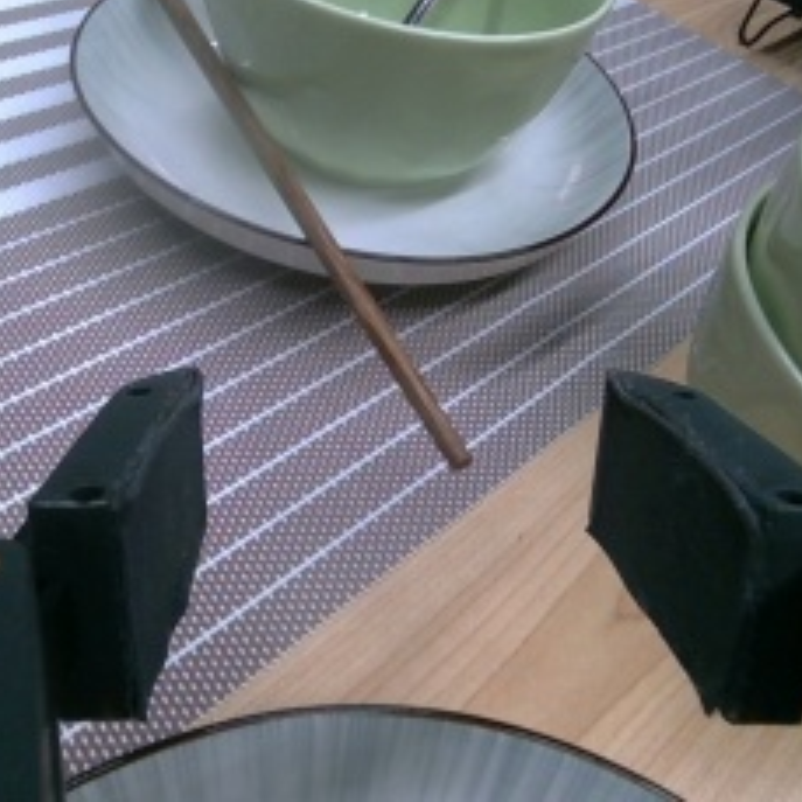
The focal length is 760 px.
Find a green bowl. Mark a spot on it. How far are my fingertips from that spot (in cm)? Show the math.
Where the fingertips would meet: at (392, 434), depth ≈ 11.4 cm
Green bowl: at (390, 99), depth ≈ 19.6 cm
Ahead = object depth - fingertip depth = 19.6 - 11.4 = 8.2 cm
Right of the fingertips ≈ 0.7 cm
Down from the fingertips ≈ -8.1 cm
Distance = √(ahead² + right² + down²) = √(8.2² + 0.7² + (-8.1)²) = 11.5 cm
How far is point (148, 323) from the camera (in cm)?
20.7
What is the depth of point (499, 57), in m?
0.19
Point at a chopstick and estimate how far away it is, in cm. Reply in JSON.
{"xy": [355, 292], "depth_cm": 17.2}
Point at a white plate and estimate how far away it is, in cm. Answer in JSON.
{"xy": [457, 232], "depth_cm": 23.8}
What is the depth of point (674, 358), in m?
0.23
